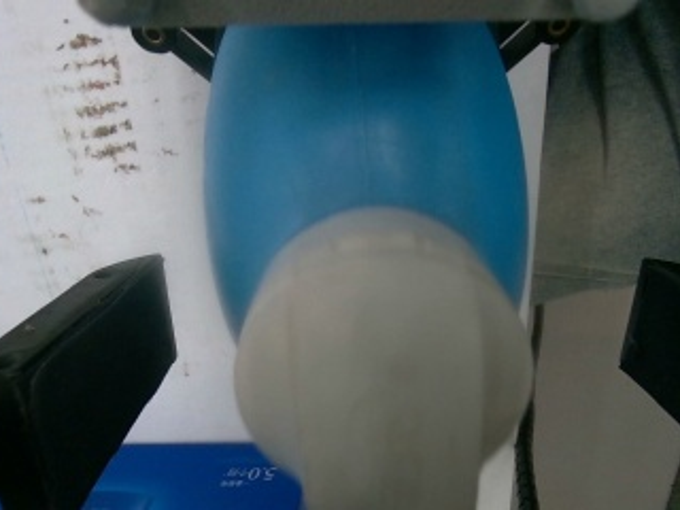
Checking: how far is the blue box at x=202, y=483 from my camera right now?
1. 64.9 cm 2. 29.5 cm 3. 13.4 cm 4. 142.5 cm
2

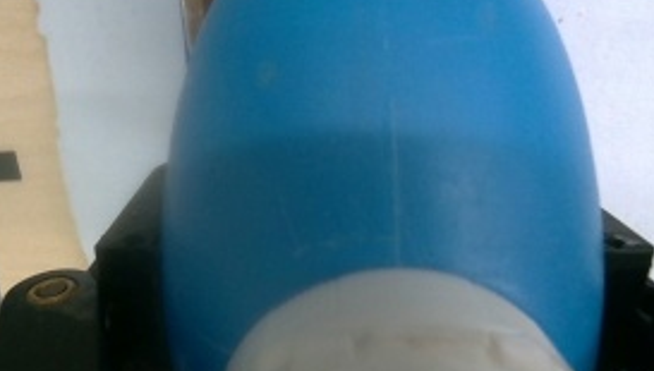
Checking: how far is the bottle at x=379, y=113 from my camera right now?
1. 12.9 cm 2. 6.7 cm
2

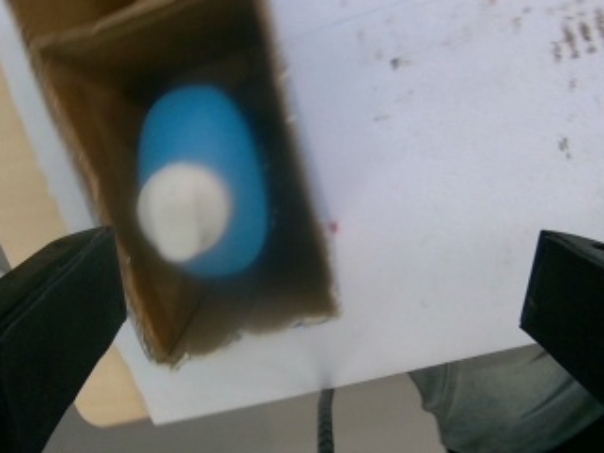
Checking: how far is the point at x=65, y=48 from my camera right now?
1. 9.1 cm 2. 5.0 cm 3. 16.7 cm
3

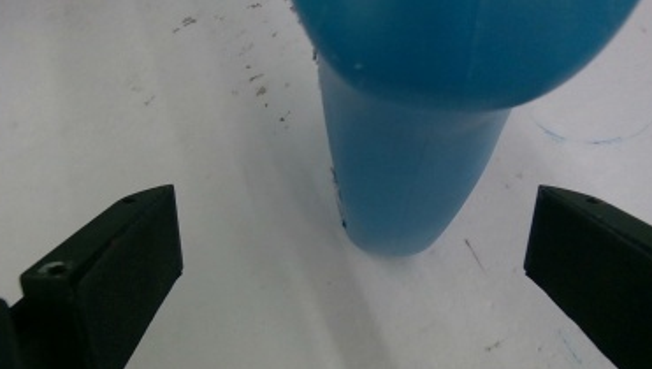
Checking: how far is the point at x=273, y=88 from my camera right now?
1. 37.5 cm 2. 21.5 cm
2

